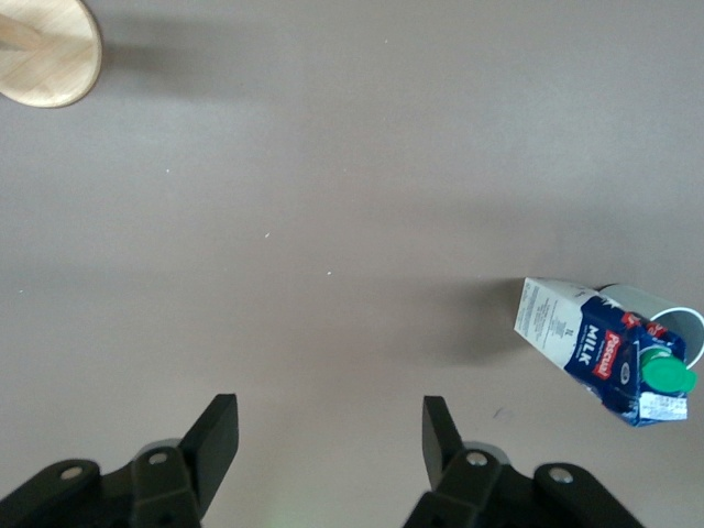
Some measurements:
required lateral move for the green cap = right
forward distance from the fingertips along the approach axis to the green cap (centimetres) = 17.8
